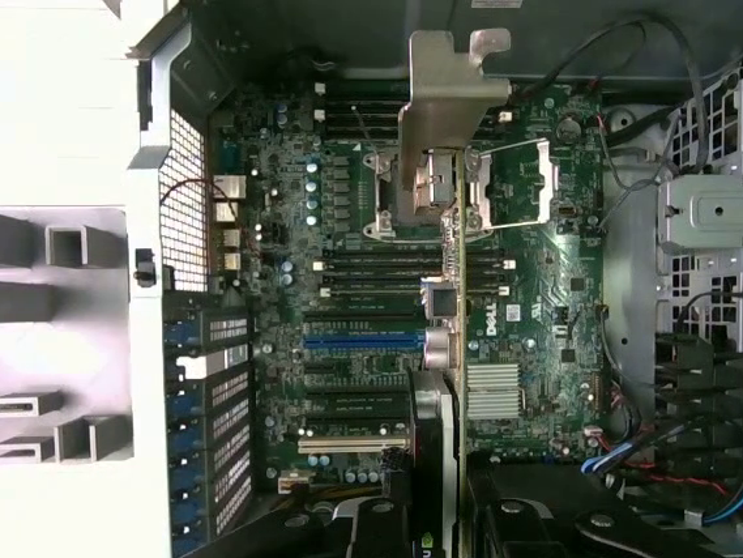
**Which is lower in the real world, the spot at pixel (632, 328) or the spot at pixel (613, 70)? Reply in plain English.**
It's the spot at pixel (632, 328).

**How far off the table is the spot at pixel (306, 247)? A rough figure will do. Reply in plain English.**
Its height is 2 cm.

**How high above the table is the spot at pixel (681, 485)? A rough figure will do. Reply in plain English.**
Its height is 8 cm.

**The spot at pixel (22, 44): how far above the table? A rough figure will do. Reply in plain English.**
It's 0 cm up.

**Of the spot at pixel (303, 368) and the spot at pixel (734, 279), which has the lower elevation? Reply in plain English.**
It's the spot at pixel (303, 368).

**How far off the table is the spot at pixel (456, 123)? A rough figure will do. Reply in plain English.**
Its height is 30 cm.

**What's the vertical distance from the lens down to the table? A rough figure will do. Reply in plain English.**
The camera is at 43 cm.

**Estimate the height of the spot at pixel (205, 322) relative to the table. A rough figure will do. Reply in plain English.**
It's 12 cm up.

